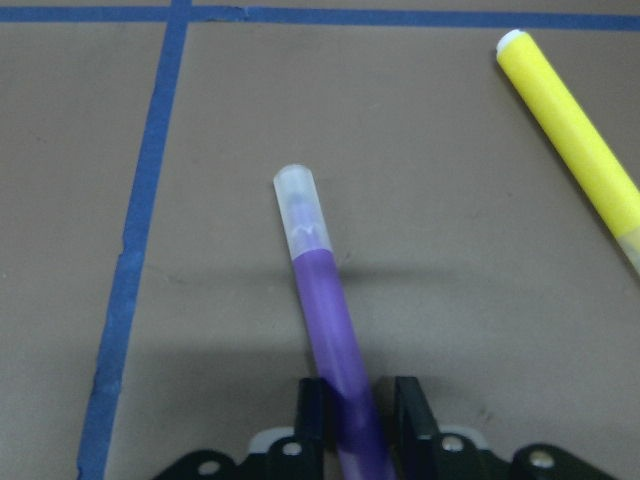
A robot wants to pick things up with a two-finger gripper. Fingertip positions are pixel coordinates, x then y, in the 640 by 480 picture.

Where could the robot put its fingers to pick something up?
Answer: [[264, 282], [364, 259]]

